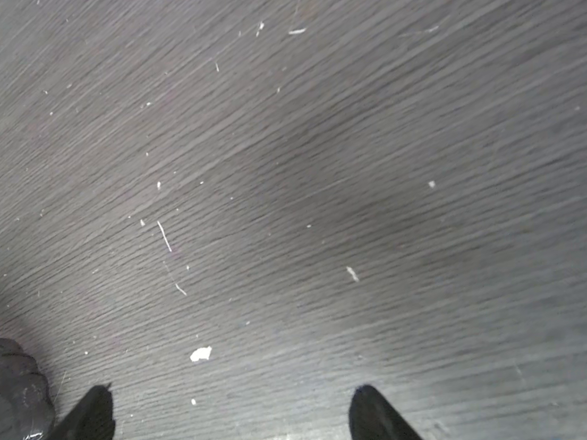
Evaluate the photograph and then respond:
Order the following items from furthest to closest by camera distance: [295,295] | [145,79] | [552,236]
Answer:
1. [145,79]
2. [295,295]
3. [552,236]

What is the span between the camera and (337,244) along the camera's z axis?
15.1 centimetres

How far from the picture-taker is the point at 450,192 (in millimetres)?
139

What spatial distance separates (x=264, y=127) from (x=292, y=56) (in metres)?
0.031

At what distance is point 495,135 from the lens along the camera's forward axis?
0.442 ft

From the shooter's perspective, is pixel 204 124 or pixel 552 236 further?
pixel 204 124

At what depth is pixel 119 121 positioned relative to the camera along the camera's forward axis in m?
0.185

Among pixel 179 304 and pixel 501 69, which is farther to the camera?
pixel 179 304

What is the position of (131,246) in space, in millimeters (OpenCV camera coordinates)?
(-89, 13, 183)

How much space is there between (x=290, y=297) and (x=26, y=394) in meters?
0.170

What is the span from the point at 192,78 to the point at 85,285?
127mm

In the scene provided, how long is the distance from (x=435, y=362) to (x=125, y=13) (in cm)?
21.8

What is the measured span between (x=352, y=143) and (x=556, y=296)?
0.081 m

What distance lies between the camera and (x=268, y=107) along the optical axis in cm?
15.9

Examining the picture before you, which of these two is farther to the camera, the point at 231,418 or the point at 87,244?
the point at 87,244

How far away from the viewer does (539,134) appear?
0.131 meters

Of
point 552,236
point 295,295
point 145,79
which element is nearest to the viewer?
point 552,236

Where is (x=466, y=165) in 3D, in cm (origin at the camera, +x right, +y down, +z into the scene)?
(6.0, -1.9, 13.8)

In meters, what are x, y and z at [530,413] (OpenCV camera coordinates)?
(0.075, 0.059, 0.134)

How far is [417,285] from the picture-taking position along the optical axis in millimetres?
143

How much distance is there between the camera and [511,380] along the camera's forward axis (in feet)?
0.444

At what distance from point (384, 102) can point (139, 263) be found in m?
0.139

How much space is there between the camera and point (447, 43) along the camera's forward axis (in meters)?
0.138
